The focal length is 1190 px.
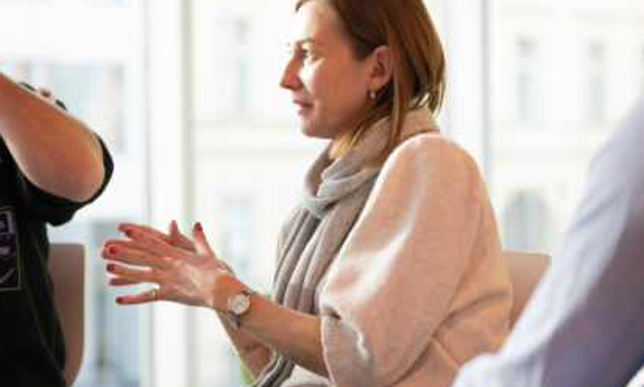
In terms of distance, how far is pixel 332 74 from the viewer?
2155 mm

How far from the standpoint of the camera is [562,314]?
1121 millimetres

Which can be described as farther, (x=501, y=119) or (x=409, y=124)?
(x=501, y=119)

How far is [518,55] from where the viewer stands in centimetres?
511

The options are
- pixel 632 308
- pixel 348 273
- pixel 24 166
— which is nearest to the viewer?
pixel 632 308

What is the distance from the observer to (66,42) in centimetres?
427

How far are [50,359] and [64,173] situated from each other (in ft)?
1.34

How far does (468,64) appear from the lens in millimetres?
4856

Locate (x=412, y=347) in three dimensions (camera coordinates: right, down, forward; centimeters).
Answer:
(14, 24, 185)

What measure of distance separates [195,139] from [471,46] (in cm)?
127

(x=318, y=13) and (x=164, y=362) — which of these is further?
(x=164, y=362)

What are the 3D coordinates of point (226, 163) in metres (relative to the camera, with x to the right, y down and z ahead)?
(-0.36, -0.12, 4.48)

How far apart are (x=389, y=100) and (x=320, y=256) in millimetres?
333

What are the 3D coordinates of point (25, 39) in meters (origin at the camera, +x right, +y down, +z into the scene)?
(-1.06, -0.55, 4.21)

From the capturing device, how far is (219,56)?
14.6ft

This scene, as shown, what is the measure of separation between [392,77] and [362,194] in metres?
0.23

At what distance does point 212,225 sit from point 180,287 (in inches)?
94.5

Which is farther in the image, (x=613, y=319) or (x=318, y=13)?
(x=318, y=13)

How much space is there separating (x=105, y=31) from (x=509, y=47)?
176 cm

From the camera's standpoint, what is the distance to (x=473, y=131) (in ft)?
15.9

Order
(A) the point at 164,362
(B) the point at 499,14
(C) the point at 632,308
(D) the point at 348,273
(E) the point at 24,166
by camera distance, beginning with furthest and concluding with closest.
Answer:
(B) the point at 499,14 → (A) the point at 164,362 → (E) the point at 24,166 → (D) the point at 348,273 → (C) the point at 632,308

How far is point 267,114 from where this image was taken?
15.3 ft

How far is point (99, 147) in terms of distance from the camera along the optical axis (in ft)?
7.96
